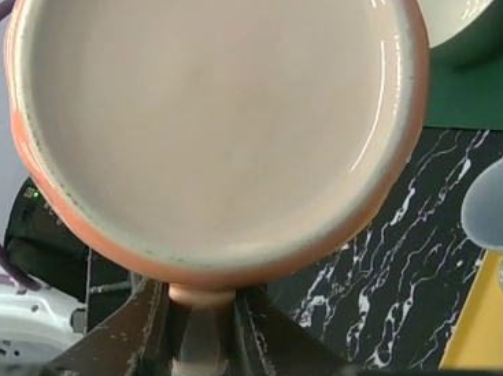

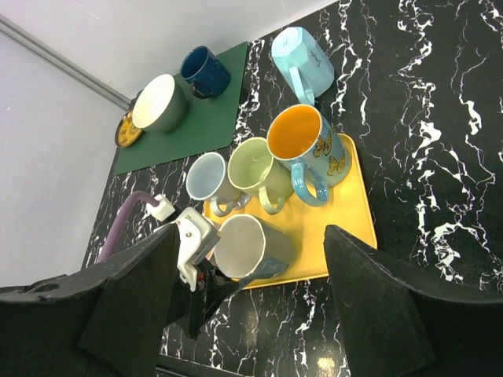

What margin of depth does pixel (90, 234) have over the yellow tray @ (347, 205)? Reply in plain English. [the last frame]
Pixel (90, 234) is farther from the camera than the yellow tray @ (347, 205) by 421 millimetres.

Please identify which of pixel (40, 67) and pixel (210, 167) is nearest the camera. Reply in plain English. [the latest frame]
Looking at pixel (40, 67) and pixel (210, 167), what sits nearer the lens is pixel (210, 167).

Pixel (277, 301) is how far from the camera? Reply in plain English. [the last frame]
Seen from the camera, pixel (277, 301) lies at a depth of 464 millimetres.

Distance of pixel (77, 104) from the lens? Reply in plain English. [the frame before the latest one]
Pixel (77, 104) lies at roughly 93 millimetres from the camera.

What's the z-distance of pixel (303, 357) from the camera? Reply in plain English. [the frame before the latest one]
The camera sees pixel (303, 357) at a depth of 81 millimetres.

